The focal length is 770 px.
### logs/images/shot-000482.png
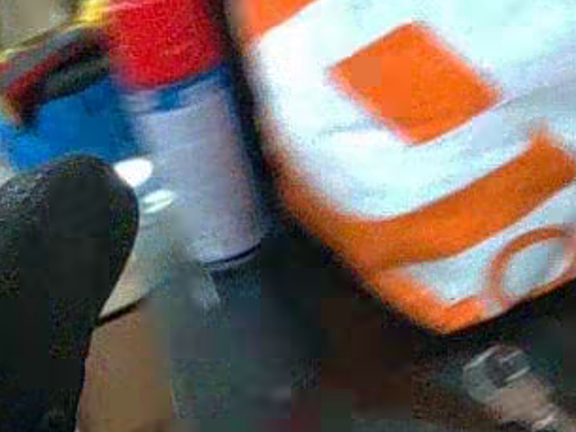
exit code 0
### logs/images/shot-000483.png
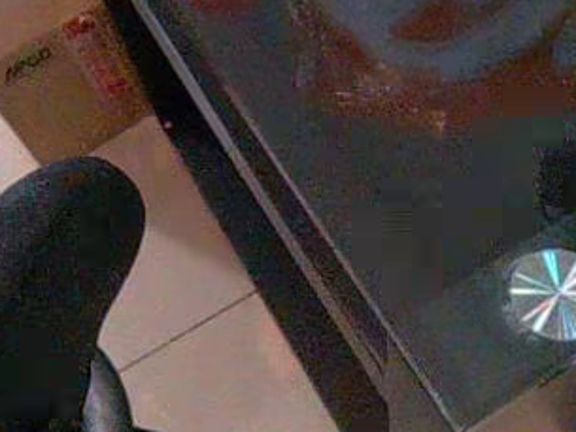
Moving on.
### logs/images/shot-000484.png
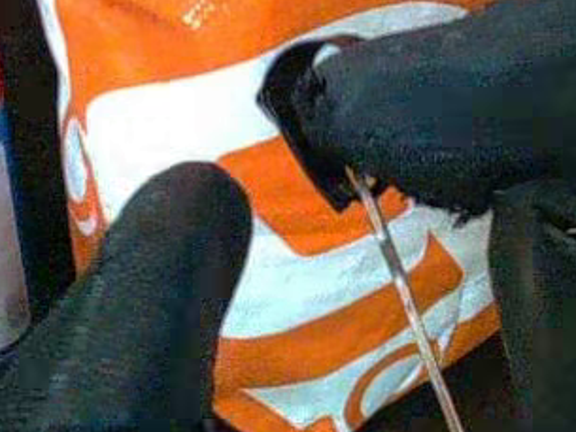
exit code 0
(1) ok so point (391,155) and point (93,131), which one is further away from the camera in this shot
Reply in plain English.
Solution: Point (93,131) lies farther out.
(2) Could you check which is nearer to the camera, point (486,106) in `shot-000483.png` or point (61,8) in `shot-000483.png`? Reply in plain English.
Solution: Closer: point (486,106) in `shot-000483.png`
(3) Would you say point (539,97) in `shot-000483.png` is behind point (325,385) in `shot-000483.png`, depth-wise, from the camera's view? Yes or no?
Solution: no
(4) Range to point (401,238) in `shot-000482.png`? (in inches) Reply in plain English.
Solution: That's 15.9 in.
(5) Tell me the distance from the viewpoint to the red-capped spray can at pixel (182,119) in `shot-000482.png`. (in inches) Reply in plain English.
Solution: 18.2 in.
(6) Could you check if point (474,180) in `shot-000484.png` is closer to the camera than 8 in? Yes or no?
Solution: yes
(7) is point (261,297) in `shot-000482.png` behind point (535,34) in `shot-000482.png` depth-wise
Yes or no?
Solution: yes
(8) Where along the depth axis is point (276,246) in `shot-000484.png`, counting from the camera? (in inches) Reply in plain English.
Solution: The depth is 11.7 in.
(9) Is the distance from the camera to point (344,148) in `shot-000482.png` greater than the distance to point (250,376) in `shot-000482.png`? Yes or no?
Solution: no
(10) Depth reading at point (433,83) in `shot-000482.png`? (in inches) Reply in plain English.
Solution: The depth is 14.0 in.
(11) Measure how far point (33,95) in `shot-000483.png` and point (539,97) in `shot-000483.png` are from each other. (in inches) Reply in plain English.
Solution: Around 28.3 in, point to point.
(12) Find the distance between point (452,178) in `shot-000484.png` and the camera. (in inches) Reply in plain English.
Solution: That's 3.8 in.
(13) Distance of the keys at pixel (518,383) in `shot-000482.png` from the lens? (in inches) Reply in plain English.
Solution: The camera is 15.6 in from the keys at pixel (518,383) in `shot-000482.png`.
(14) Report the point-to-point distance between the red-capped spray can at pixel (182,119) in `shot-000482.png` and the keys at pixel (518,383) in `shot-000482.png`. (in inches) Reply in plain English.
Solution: About 9.5 in.
